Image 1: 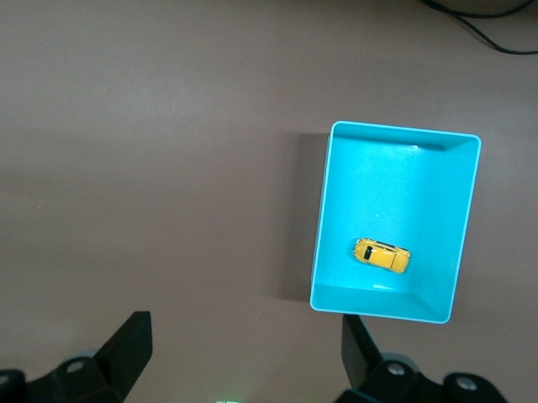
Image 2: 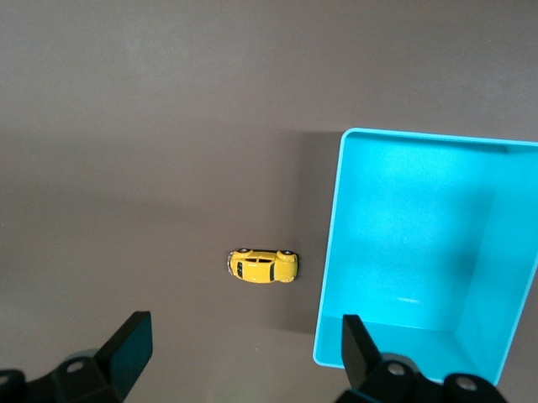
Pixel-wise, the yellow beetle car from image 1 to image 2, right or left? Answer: Left
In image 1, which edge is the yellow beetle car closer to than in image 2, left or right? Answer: Right
